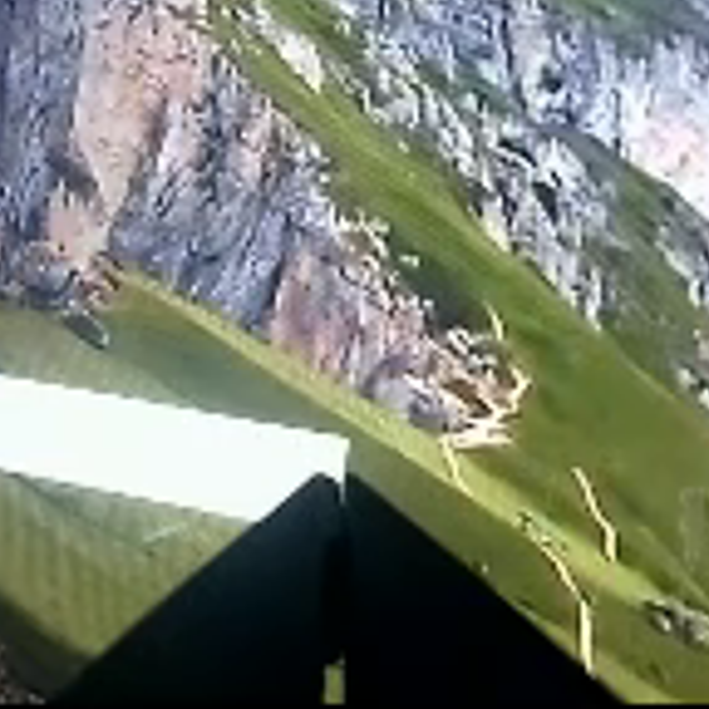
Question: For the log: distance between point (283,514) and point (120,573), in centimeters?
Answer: Close to 25.8 centimeters.

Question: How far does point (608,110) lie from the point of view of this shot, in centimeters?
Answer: Depth: 37.6 centimeters.

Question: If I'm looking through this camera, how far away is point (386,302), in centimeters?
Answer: Point (386,302) sits about 39.3 centimeters away.

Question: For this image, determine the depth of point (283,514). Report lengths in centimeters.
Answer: About 17.6 centimeters from the camera.

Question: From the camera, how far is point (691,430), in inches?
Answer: Maybe 14.8 inches.

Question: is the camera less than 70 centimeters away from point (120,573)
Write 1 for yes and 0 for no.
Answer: 1

